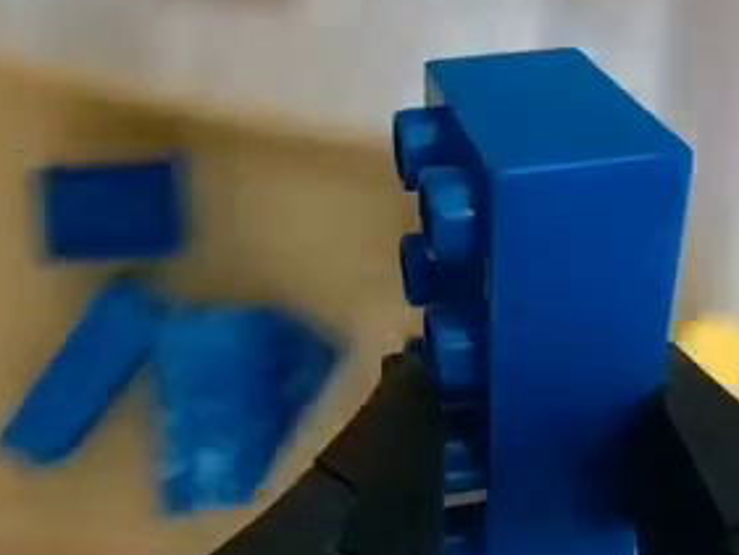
Q1. Order the blue block @ (x=548, y=301) and the surface at (x=17, y=30) by distance to the camera: which is closest?
A1. the blue block @ (x=548, y=301)

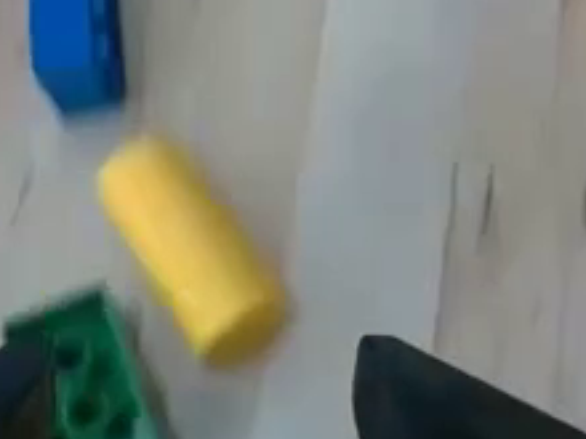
Q2. Order the surface at (x=518, y=102) and the green block @ (x=105, y=419) by distance to the camera: which is closest?
A2. the green block @ (x=105, y=419)

